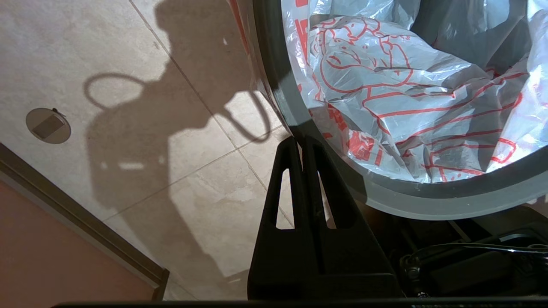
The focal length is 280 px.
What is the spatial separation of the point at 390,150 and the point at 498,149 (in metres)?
0.074

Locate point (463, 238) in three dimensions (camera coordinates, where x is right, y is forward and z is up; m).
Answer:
(0.258, 0.374, -0.110)

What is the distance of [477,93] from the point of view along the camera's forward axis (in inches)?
7.92

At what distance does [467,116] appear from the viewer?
201mm

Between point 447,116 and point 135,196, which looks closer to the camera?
point 447,116

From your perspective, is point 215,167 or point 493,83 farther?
point 215,167

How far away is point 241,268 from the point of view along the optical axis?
62.8 cm

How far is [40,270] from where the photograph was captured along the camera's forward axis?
1.321ft

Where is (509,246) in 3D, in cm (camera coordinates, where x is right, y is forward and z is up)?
(28.8, 33.7, -10.9)

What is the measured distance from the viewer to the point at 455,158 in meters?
0.191

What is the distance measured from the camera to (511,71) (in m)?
0.188

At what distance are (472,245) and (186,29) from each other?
470mm

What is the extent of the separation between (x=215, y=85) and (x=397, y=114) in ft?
0.944

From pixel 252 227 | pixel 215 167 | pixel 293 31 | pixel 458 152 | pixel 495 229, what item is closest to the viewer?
pixel 293 31

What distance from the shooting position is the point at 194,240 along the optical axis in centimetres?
57.2

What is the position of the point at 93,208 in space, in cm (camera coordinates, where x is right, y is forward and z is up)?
(-32.8, 50.8, -9.5)

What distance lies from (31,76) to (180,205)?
29.4cm

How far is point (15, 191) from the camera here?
0.424 metres

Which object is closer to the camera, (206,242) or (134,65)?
(134,65)

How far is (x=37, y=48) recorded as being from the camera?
0.372 m

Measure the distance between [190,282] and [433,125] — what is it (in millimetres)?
609

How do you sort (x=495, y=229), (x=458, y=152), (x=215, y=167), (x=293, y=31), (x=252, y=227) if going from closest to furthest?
(x=293, y=31) → (x=458, y=152) → (x=495, y=229) → (x=215, y=167) → (x=252, y=227)

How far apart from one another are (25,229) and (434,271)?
0.573m
